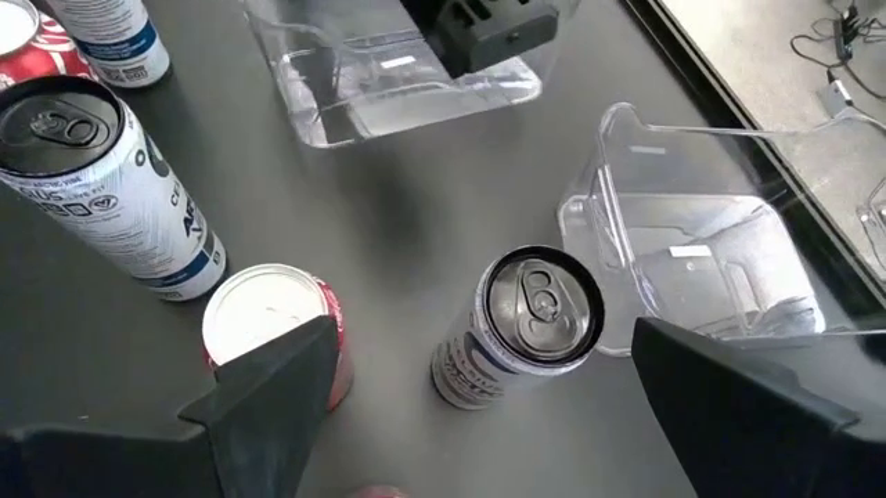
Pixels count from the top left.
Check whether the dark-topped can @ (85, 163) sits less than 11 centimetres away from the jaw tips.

No

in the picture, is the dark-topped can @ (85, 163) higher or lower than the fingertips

In the picture, the dark-topped can @ (85, 163) appears higher than the fingertips.

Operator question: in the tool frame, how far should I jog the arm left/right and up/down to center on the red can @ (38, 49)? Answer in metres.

To center the red can @ (38, 49) on the tool axis, the gripper moves 0.240 metres to the left and 0.074 metres up.

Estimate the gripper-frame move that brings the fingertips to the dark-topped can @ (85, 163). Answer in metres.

You'd move 0.159 metres to the left, 0.025 metres up and 0.088 metres forward.

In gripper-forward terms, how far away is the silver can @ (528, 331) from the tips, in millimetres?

66 millimetres.

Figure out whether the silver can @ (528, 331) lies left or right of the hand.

Hmm, right.

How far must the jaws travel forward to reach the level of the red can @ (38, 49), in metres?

Close to 0.178 metres.

